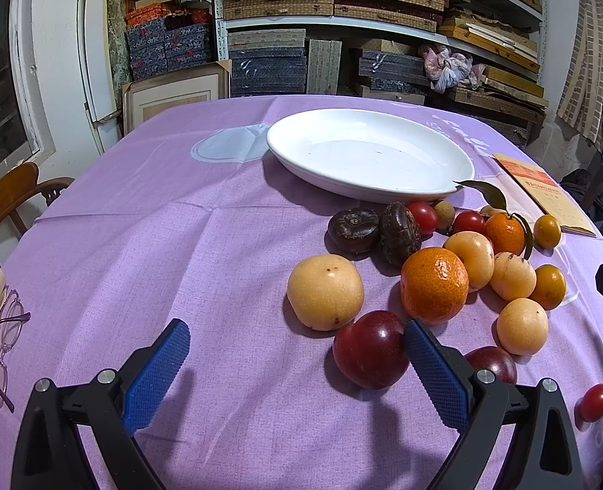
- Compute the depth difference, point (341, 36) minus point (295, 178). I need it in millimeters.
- The front-to-back separation from point (295, 178) back to point (341, 36) is 800 millimeters.
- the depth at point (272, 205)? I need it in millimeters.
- Point (272, 205) is at a depth of 249 millimeters.
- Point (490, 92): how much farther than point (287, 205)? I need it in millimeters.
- The depth gap between point (287, 205) and the farther point (490, 92) is 726 millimeters.
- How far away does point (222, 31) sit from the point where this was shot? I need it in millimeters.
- The camera sees point (222, 31) at a depth of 965 millimeters.
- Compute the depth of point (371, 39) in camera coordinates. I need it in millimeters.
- The distance from the camera to point (371, 39) is 1030 millimeters.
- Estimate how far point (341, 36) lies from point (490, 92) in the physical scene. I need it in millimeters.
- Taking depth into account, point (490, 92) and point (341, 36) are 857 millimeters apart.
